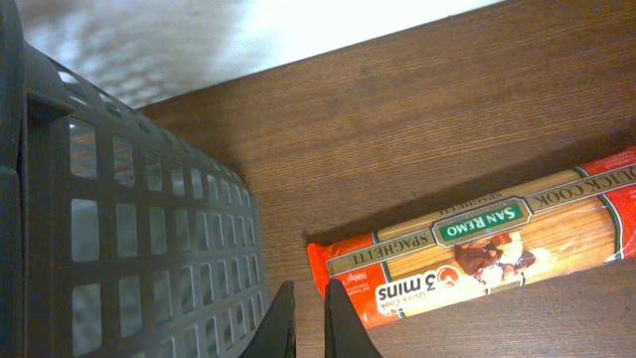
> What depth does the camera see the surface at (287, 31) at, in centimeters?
about 33.1 centimeters
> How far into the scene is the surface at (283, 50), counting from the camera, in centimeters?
about 36.2 centimeters
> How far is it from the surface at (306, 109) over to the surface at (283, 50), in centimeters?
about 7.1 centimeters
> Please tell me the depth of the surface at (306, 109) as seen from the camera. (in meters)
about 0.370 meters
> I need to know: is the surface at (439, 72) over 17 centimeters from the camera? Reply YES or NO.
YES
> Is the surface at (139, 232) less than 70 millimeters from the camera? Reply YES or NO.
NO
